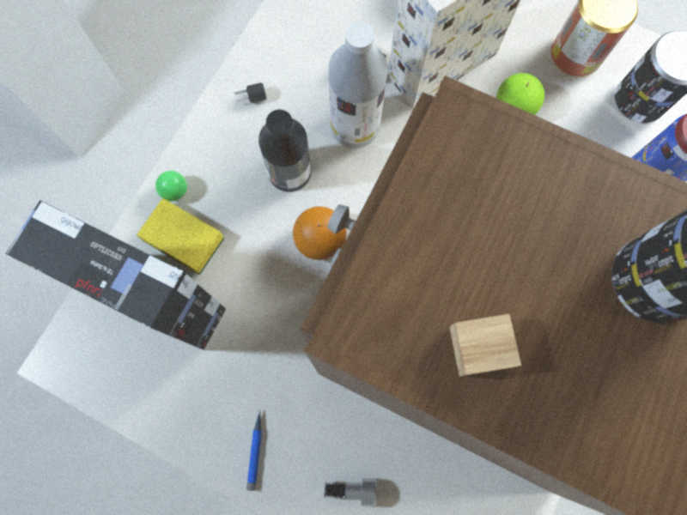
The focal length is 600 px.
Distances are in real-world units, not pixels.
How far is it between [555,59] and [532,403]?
1.915 ft

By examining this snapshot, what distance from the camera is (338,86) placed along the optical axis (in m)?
0.678

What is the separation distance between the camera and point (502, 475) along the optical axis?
719mm

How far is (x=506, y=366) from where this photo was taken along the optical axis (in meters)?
0.412

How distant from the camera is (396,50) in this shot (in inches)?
30.27

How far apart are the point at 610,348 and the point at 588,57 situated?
50.5 cm

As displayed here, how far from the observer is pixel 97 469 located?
1.612 meters

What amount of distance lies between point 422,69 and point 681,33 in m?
0.320

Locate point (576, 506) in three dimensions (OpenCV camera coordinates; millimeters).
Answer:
(616, 659, 1597)

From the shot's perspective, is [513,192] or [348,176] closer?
[513,192]

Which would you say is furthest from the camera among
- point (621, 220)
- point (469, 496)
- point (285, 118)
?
point (469, 496)

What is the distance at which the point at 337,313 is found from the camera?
1.453 ft

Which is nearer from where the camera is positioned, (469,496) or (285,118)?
(285,118)

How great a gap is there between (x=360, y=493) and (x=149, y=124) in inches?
58.30

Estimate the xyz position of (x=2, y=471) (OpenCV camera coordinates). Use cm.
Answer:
(-90.9, 57.0, 160.9)

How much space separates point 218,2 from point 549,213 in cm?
178.4

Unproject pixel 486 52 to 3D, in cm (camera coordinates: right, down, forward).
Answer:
(19.5, -27.9, 82.2)

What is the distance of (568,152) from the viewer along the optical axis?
0.475 meters

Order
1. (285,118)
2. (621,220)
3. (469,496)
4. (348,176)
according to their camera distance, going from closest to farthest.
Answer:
(621,220) < (285,118) < (469,496) < (348,176)

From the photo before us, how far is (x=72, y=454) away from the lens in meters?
1.621

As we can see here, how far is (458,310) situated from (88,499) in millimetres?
1502

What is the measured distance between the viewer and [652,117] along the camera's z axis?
80.8 centimetres
